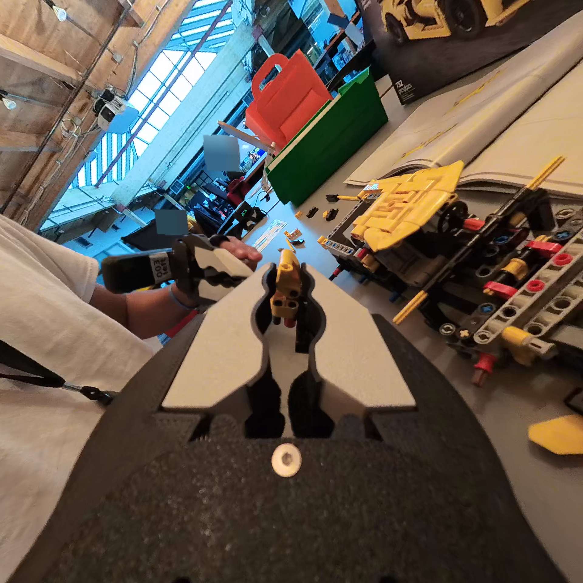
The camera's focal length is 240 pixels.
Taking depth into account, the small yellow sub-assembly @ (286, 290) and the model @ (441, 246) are 10.8 cm apart.
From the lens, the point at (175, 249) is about 33.3 cm away.
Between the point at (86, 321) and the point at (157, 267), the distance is 10.8 cm.
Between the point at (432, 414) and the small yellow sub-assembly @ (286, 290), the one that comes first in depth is the point at (432, 414).
